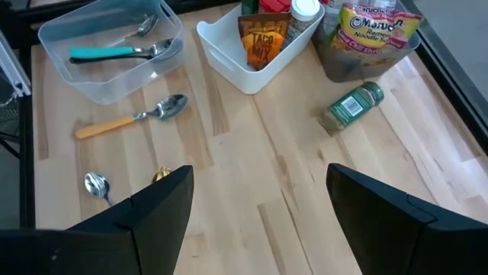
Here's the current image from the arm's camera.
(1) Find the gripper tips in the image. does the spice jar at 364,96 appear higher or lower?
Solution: Higher.
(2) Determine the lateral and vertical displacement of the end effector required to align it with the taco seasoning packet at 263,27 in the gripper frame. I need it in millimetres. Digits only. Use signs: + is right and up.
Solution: (20, 77)
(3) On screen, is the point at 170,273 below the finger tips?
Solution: Yes.
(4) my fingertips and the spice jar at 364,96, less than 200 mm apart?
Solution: No.
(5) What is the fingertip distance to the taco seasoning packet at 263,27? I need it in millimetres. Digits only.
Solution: 321
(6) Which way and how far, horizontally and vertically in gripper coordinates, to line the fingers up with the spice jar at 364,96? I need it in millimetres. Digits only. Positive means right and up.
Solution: (190, -27)
